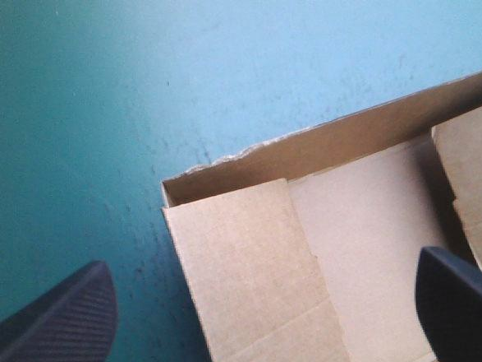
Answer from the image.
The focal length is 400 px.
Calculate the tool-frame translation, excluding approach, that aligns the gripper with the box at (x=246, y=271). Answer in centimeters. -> left 1, down 6
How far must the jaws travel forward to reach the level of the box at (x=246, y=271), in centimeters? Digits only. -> 10
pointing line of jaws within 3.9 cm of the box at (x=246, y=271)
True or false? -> False
